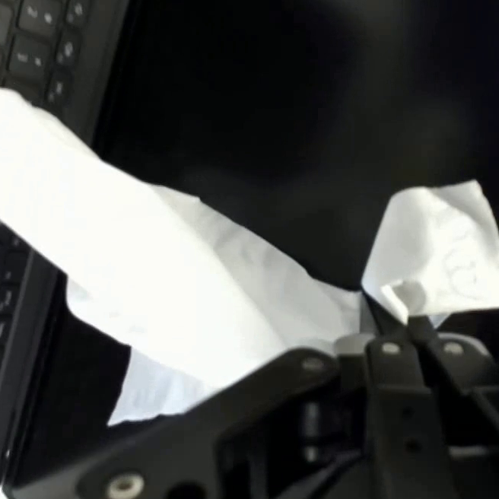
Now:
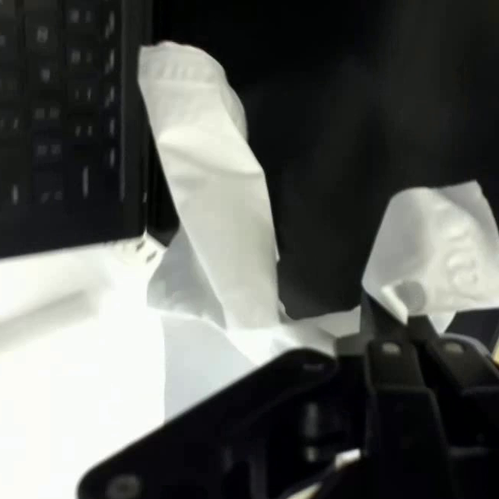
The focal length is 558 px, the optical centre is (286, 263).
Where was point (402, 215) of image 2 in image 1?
moved
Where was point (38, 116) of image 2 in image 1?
out of view
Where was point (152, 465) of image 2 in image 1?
on the gripper
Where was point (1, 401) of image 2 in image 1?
out of view
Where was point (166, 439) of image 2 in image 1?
on the gripper
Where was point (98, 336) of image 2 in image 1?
out of view
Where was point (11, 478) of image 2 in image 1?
out of view
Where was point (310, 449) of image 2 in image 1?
on the gripper
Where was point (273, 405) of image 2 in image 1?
on the gripper
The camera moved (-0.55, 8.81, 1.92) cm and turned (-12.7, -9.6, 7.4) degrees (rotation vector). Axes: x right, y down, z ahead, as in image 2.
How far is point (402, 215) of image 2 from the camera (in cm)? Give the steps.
Same point in image 1: it moved, so can't triangulate
Depth by eye ~ 16.0 cm
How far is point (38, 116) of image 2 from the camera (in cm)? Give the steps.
Same point in image 1: out of view, so can't triangulate
Depth by eye ~ 27.3 cm
